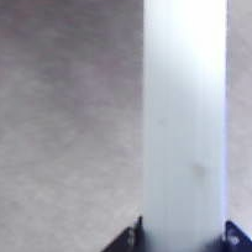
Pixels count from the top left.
1. Check whether the distance from the camera to the brush handle seen at 185,78 exceeds 20 centimetres.
nope
2. please estimate depth for point 109,201
(in cm)
25.0
3. Estimate depth: point 229,195. (in cm)
24.2
4. Can you tell how far point 62,162 is from the camera, in cm?
25.2
